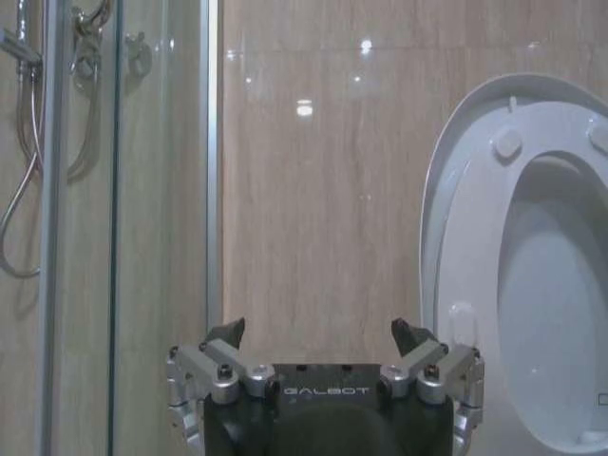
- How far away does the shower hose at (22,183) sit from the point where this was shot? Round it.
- 72 centimeters.
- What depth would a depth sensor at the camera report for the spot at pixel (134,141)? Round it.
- 47 centimeters.
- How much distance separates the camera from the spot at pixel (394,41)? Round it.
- 84 centimeters.
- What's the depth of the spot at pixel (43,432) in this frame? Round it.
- 31 centimeters.
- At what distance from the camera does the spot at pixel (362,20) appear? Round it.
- 85 centimeters.
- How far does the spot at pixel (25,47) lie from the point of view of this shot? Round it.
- 75 centimeters.
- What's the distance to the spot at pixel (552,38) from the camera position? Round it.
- 82 centimeters.
